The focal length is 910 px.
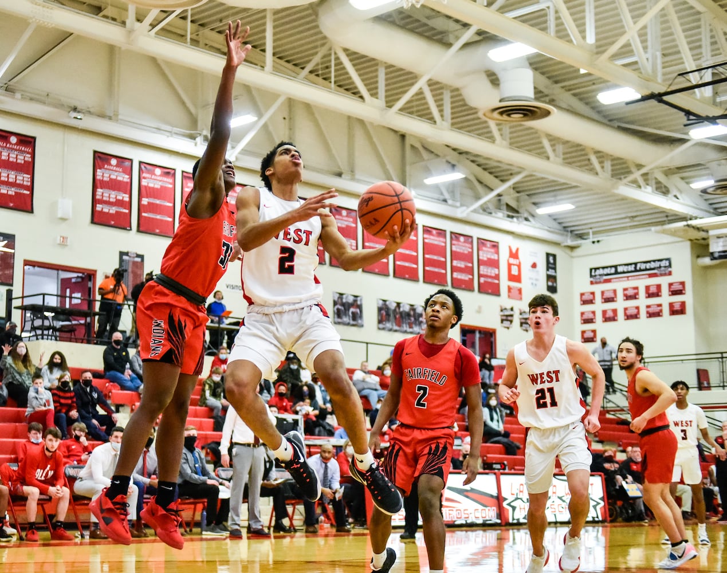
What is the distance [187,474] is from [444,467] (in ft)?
19.7

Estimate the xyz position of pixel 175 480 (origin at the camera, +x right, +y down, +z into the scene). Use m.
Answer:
(-1.10, 1.13, 5.35)

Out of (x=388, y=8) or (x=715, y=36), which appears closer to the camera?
(x=388, y=8)

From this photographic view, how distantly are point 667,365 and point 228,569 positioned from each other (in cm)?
2290

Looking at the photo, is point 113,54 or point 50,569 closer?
point 50,569

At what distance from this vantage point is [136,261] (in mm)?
20109

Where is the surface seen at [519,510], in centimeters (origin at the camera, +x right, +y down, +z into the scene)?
(262, 375, 1534)

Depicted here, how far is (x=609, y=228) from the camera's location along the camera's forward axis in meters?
31.0

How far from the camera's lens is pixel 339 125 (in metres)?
24.8

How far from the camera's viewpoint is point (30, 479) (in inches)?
439

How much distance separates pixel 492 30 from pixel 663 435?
9147 mm

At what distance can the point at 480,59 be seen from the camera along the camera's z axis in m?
19.3

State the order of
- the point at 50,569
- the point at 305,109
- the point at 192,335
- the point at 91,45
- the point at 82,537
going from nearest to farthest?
the point at 192,335
the point at 50,569
the point at 82,537
the point at 91,45
the point at 305,109

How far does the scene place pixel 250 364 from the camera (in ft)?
17.7

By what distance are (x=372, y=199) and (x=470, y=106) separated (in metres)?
19.2

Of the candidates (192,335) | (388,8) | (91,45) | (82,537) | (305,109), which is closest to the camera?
(192,335)

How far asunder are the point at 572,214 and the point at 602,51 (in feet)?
32.6

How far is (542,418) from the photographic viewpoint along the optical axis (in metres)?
7.09

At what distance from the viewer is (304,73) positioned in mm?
19688

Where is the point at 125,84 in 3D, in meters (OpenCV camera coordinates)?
(-5.33, -4.51, 20.45)

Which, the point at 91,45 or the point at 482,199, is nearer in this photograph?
the point at 91,45

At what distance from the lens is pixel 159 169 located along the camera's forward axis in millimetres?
20828

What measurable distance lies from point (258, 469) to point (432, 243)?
51.5 ft
